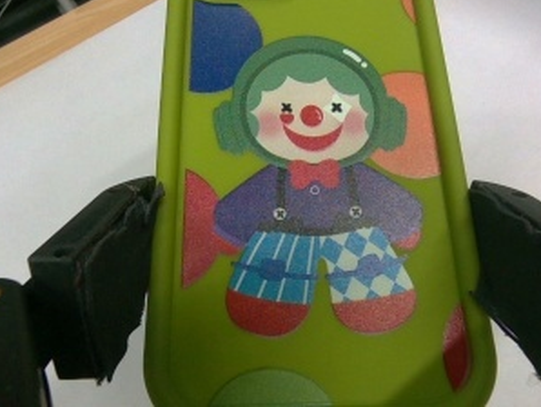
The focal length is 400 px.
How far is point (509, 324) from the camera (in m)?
0.076
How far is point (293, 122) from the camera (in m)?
0.093
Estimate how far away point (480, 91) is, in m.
0.232
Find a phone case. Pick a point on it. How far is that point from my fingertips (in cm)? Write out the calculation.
Where the fingertips would meet: at (307, 215), depth ≈ 11.4 cm
Phone case: at (314, 311), depth ≈ 8.1 cm
Ahead = object depth - fingertip depth = 8.1 - 11.4 = -3.3 cm
Right of the fingertips ≈ -0.1 cm
Down from the fingertips ≈ 1.8 cm
Distance = √(ahead² + right² + down²) = √((-3.3)² + (-0.1)² + 1.8²) = 3.8 cm
